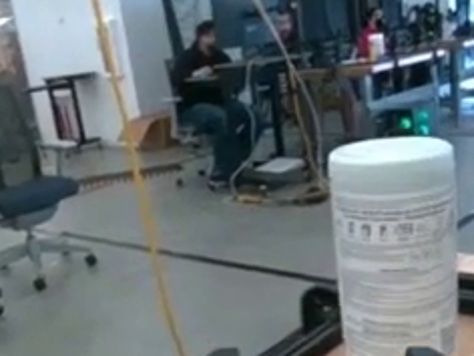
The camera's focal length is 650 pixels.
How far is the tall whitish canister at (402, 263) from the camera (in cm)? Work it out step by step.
True span: about 10.3 cm
Endpoints: (336, 267), (456, 260)
Apparent span = sqrt((456 - 336)^2 + (267 - 260)^2) = 120 px
Distance = focal length * true span / apparent span = 650 * 10.3 / 120 = 55.8 cm
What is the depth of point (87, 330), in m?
2.871
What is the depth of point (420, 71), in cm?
523.6
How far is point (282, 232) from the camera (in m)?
3.851
